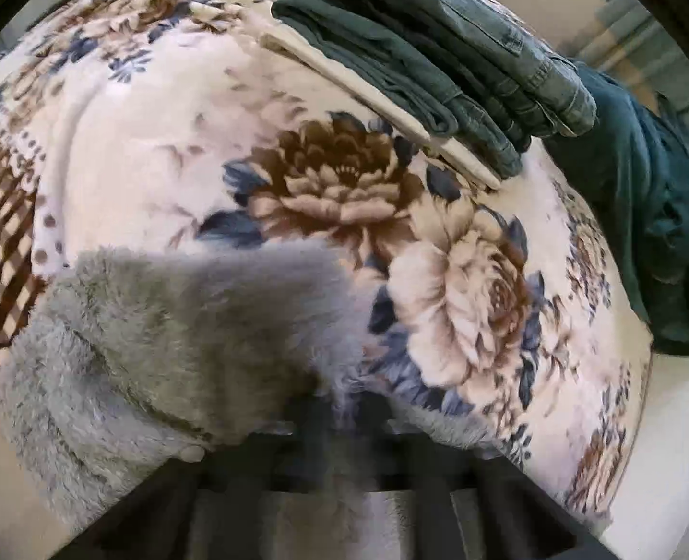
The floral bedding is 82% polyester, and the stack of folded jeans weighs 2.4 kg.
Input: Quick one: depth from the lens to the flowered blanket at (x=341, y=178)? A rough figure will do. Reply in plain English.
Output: 0.23 m, roughly.
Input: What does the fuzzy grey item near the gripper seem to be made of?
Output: It seems to be made of soft, plush faux fur or fleece.
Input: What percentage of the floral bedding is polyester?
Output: 82%
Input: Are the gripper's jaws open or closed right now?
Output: Hard to tell, they're too blurry
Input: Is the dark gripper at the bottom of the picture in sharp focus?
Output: No, it's blurry
